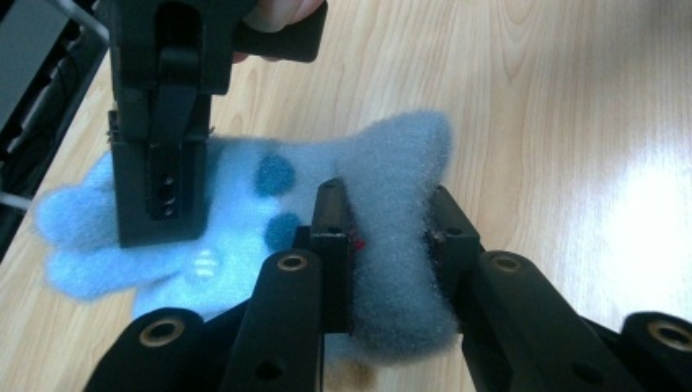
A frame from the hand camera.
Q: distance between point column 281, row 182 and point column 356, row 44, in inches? It's about 9.2 in.
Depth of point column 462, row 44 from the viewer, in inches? Approximately 10.2 in.
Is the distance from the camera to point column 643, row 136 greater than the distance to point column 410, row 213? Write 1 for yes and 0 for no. 1
